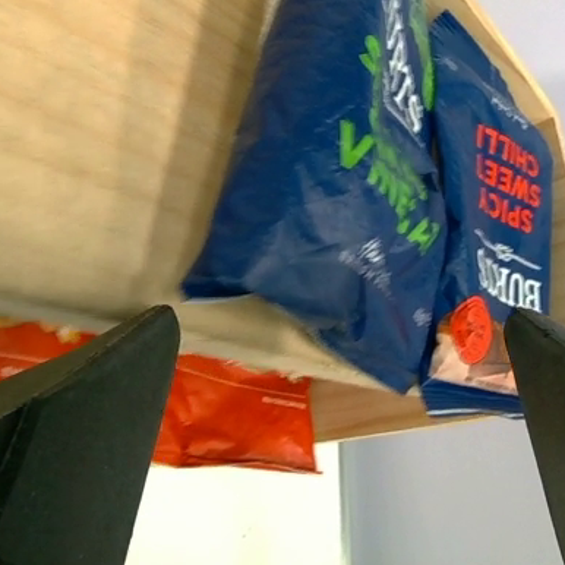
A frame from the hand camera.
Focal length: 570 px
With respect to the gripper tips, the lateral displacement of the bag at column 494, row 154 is 3.0 inches to the right.
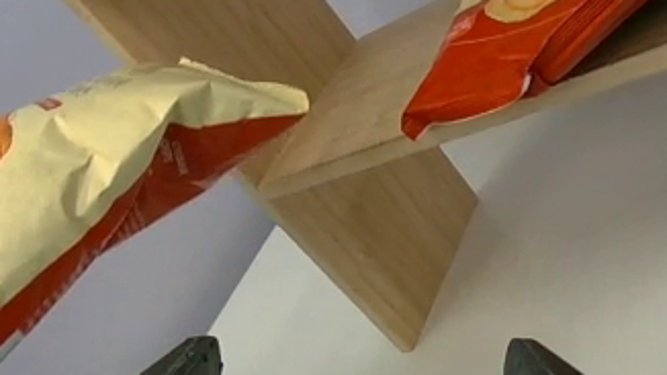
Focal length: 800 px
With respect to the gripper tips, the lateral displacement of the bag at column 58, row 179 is 5.5 inches to the left.
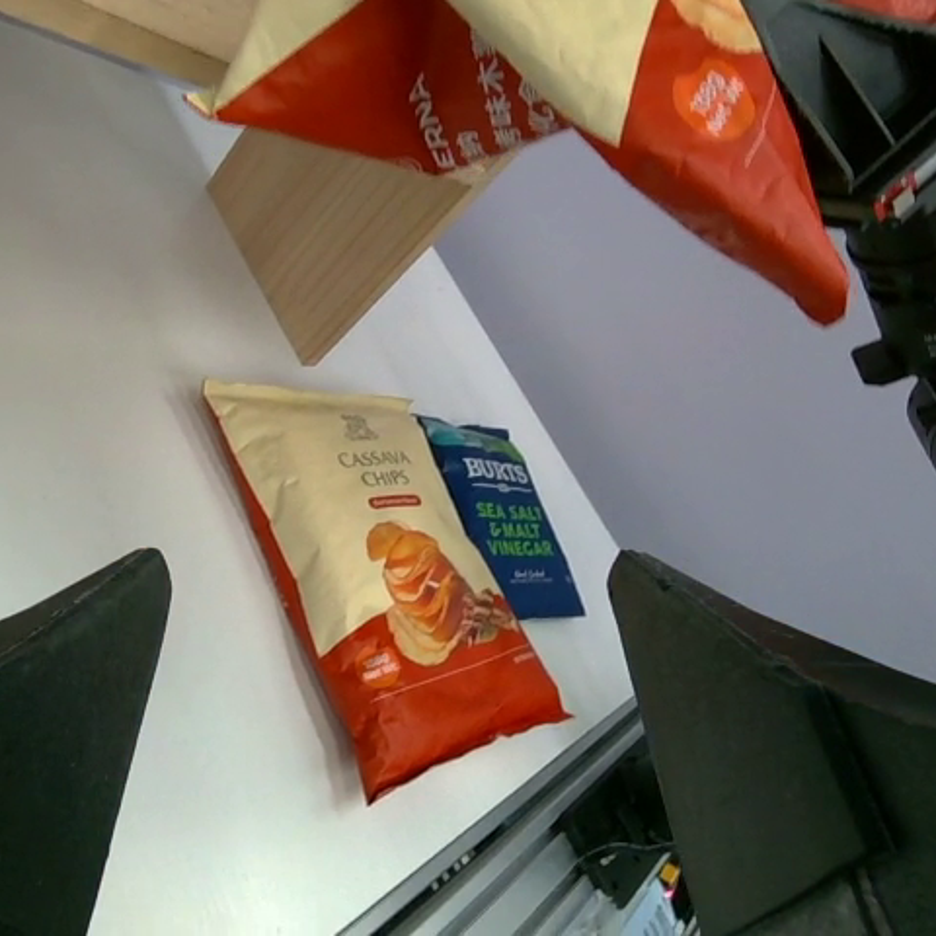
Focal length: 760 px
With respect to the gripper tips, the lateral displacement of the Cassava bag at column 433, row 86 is 0.4 inches to the right.
